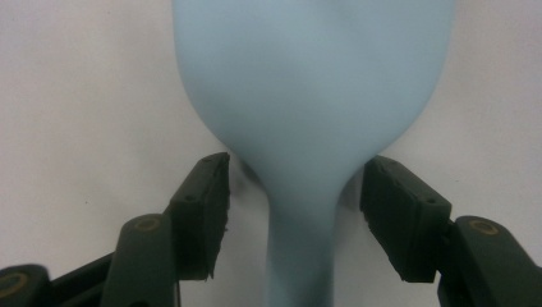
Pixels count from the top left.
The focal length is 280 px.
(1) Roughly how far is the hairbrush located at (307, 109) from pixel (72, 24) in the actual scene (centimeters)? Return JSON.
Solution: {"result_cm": 10.6}
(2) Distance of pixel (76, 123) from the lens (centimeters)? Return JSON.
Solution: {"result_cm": 11.2}
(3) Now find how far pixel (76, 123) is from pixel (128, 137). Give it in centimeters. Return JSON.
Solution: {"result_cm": 2.3}
